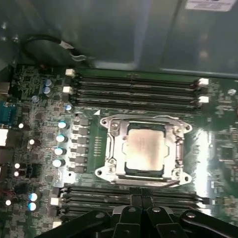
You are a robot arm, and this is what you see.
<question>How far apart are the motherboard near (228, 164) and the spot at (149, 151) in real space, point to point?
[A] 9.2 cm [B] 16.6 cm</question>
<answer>A</answer>
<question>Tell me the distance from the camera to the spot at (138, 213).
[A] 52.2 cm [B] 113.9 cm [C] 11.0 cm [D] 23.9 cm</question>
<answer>C</answer>
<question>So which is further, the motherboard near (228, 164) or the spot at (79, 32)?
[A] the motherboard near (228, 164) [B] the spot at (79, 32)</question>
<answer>A</answer>
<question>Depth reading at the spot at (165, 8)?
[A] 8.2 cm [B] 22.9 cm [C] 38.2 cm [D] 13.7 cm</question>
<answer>D</answer>
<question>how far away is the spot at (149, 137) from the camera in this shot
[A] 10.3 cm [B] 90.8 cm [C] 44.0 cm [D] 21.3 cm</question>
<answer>D</answer>
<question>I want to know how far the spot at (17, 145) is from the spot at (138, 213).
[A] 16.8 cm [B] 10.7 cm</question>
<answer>A</answer>
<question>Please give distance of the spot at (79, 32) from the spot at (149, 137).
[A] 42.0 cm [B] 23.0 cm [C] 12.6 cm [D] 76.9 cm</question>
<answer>C</answer>
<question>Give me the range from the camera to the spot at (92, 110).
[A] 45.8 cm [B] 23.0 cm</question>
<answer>B</answer>
